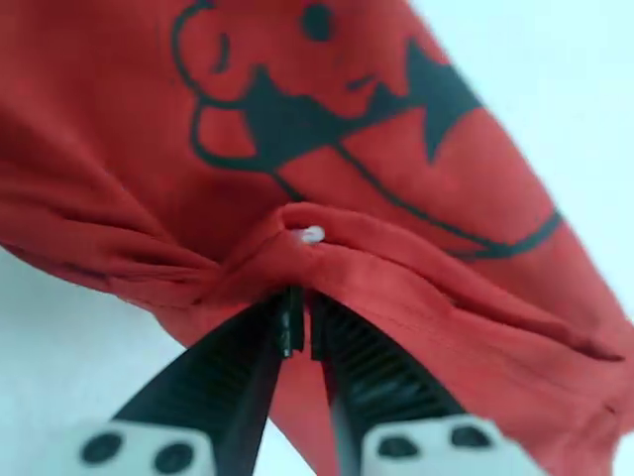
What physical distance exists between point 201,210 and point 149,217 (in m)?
0.016

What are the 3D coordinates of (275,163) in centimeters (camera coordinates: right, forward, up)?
(-1.6, 13.7, 2.3)

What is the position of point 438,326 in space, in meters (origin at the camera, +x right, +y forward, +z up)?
(0.037, 0.149, -0.029)

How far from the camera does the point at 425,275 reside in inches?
5.77

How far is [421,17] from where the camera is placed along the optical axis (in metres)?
0.130

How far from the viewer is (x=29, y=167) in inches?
5.12

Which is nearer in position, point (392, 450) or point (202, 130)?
point (392, 450)

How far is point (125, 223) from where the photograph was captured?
137 mm

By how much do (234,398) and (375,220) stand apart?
0.238ft

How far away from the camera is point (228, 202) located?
0.139 m

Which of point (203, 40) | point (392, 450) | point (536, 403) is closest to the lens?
point (392, 450)

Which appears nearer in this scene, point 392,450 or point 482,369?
point 392,450

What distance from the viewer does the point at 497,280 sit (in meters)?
0.150

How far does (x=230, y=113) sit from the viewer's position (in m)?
0.133

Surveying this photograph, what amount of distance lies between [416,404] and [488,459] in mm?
18

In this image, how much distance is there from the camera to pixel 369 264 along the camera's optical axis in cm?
14.2

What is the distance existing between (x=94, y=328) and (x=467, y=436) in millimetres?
131
